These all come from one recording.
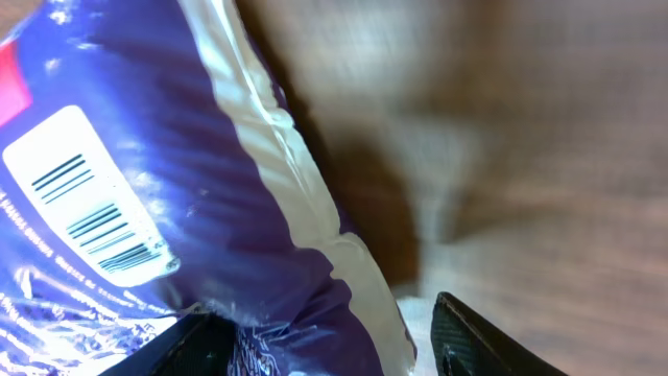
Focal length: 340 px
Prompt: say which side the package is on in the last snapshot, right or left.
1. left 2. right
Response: 1.

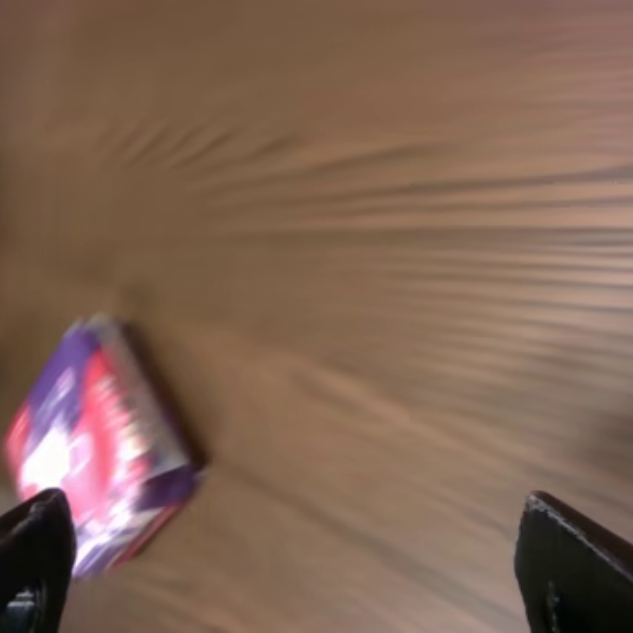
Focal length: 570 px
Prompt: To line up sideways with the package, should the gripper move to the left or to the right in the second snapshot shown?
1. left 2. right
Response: 1.

